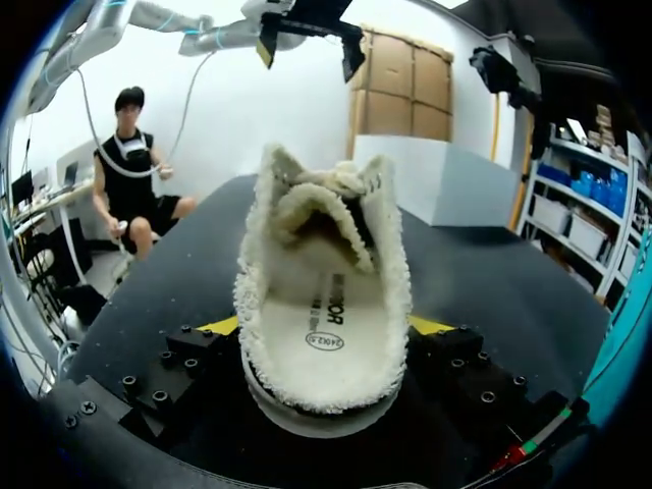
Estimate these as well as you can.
How do the spot at pixel (492, 222) and the spot at pixel (320, 87) compare, which is closer to the camera?

The spot at pixel (492, 222).

What distance separates the spot at pixel (443, 181) from the camera?

Approx. 11.7 in.

Relative to the camera, is the spot at pixel (251, 73) nearer than the spot at pixel (320, 384)? Answer yes or no.

No.

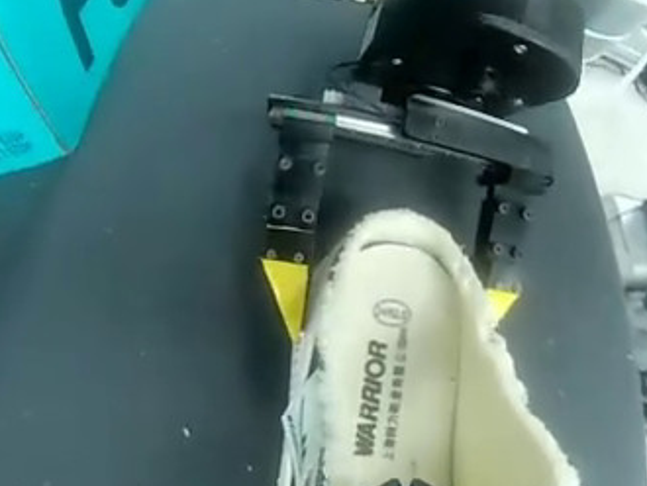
How do the spot at pixel (357, 353) and the spot at pixel (116, 267) compare, which is closer to the camera?

The spot at pixel (357, 353).

What distance separates the spot at pixel (263, 226) from the camera?

Approx. 8.7 in.

Relative to the camera, is the spot at pixel (642, 153) nearer than the spot at pixel (375, 240)? Answer yes or no.

No.

